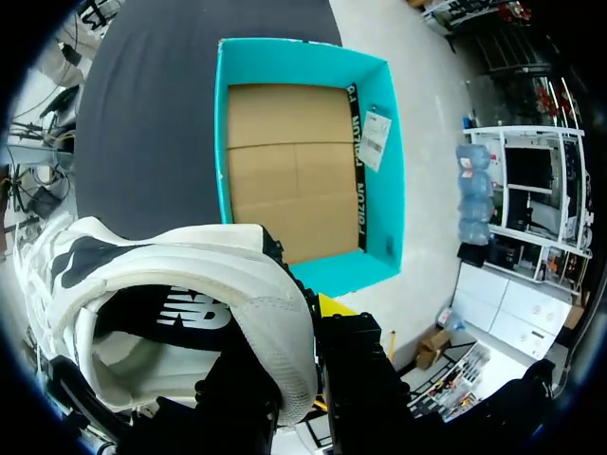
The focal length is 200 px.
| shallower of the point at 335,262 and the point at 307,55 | The point at 307,55. |
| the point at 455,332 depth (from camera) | 197.5 cm. |
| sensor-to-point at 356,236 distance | 46.2 cm. |
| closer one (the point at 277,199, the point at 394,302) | The point at 277,199. |
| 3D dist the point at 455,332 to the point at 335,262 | 302.2 cm. |
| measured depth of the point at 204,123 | 32.1 cm. |
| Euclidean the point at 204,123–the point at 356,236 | 41.2 cm. |
